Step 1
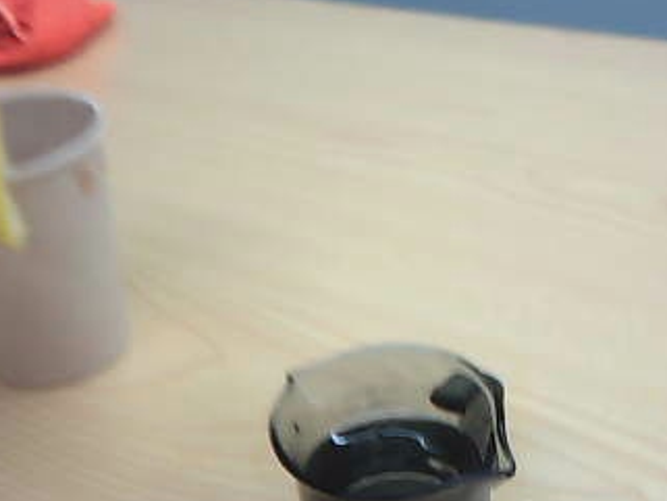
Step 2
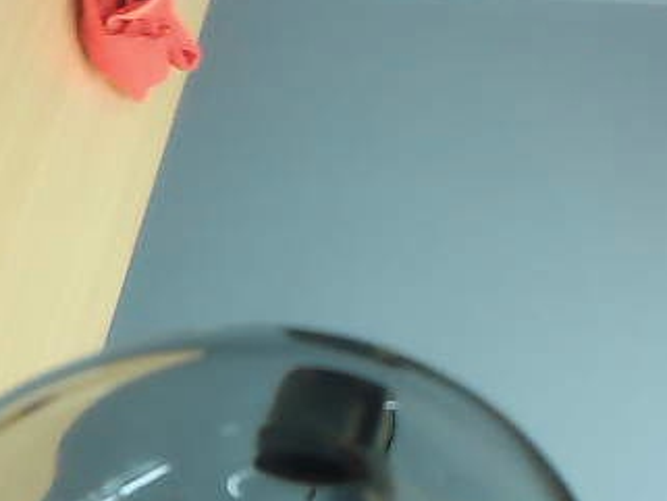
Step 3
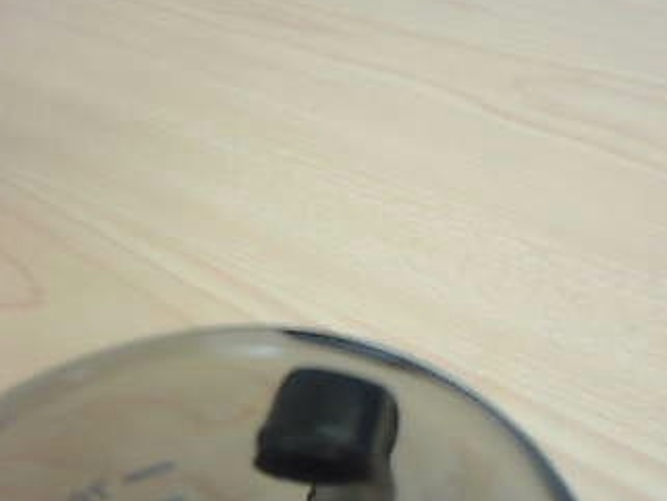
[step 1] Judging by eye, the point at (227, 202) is 18.6 in from the camera.
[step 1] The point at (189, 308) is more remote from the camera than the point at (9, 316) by 2.3 in.
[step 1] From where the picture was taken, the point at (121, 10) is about 29.8 in away.
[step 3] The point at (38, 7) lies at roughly 16.1 in from the camera.
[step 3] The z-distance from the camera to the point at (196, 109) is 13.0 in.
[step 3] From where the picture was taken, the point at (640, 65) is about 14.2 in away.
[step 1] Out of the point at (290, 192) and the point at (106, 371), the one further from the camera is the point at (290, 192).
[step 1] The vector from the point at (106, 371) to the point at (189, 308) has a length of 1.9 in.
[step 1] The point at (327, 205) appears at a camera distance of 18.1 in.
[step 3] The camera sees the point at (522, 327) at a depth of 9.0 in.
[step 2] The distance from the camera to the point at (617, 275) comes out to 68.2 in.
